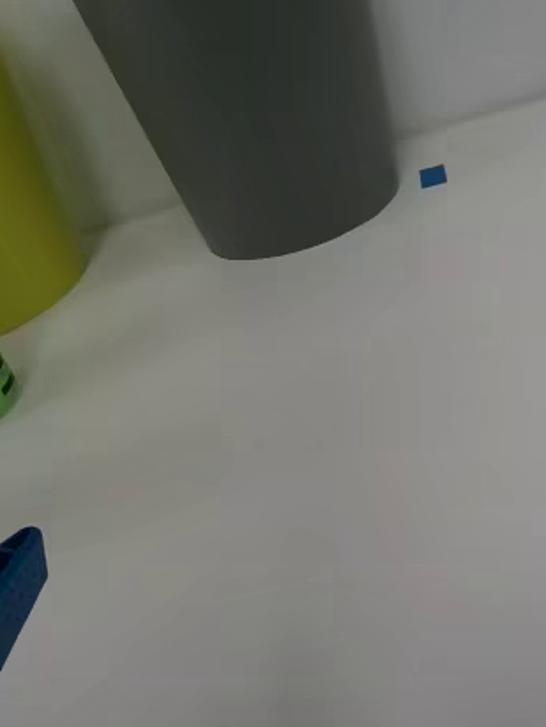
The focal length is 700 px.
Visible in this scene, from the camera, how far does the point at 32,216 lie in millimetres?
525

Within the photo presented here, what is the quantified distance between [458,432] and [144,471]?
146 millimetres

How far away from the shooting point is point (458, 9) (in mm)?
536

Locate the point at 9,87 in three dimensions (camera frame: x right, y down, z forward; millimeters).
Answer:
(-194, -204, 510)

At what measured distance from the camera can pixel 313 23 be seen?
1.307 ft

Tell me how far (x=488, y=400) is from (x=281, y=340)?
0.435ft

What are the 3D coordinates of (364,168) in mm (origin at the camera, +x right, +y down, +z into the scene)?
(62, -132, 463)

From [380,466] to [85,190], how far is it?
0.479 meters

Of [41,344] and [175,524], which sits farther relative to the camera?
[41,344]

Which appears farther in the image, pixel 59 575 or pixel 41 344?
pixel 41 344

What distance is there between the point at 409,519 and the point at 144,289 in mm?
318

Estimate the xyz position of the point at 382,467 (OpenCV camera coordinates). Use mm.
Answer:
(44, 42, 277)

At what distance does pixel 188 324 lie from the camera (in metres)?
0.441

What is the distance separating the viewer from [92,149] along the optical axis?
0.628m

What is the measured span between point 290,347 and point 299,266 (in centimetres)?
9.6

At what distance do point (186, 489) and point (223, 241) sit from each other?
234 mm

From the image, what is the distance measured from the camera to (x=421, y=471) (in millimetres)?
268

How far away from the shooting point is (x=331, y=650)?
21.9 cm

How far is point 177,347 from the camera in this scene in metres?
0.421

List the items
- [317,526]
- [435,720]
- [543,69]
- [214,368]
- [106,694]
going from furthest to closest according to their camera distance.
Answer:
[543,69] > [214,368] > [317,526] > [106,694] > [435,720]

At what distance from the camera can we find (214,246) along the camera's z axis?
0.510 meters

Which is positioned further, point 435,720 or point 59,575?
point 59,575

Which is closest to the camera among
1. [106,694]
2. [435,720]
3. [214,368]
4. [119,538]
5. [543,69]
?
[435,720]
